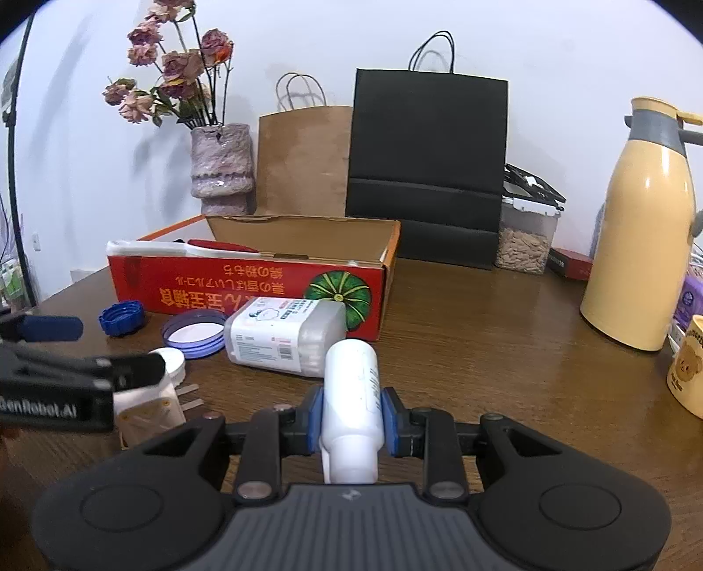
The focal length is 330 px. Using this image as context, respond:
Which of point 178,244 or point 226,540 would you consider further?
point 178,244

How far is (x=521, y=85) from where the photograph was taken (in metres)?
0.442

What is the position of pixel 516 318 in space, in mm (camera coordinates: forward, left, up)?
(350, -193, -1)

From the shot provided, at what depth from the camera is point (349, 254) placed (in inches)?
19.31

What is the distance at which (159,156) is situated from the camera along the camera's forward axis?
67.8cm

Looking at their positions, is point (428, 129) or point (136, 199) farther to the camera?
point (136, 199)

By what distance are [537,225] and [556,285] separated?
10.5 cm

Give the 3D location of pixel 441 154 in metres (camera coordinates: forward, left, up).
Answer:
(0.454, -0.139, 0.256)

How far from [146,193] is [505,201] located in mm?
880

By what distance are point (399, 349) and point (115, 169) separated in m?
1.000

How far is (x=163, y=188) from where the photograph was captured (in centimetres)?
71.6

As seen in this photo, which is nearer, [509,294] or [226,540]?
[226,540]

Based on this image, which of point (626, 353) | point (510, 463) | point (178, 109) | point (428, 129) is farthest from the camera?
point (178, 109)

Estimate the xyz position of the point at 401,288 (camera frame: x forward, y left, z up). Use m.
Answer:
(0.412, -0.062, 0.037)

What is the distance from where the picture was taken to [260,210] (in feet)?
2.065

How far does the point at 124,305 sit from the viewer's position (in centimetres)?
30.4

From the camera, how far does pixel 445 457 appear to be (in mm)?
70

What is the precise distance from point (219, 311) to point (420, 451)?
0.261 meters

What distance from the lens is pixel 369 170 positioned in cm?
49.4

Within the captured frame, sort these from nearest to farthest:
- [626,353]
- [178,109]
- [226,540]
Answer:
1. [226,540]
2. [626,353]
3. [178,109]

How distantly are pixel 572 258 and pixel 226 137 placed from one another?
66.9cm

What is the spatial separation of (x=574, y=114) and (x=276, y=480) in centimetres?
72.6

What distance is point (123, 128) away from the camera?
2.151ft
